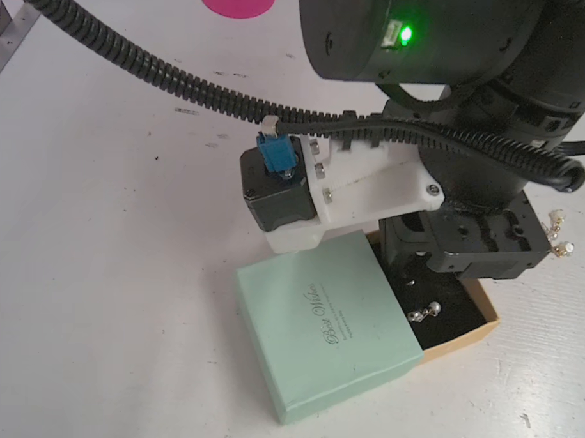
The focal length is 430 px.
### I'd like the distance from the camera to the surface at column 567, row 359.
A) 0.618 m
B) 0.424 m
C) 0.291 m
C

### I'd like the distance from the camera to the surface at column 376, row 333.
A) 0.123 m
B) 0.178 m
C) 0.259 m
C

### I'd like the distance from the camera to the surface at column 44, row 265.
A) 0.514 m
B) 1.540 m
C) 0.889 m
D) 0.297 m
D

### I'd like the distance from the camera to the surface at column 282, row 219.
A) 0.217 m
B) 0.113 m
A

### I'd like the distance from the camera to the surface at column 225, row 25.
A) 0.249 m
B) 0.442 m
B

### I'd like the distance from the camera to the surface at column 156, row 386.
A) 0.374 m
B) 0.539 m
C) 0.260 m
C

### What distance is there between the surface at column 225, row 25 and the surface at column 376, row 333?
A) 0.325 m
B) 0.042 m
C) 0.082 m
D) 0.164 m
A

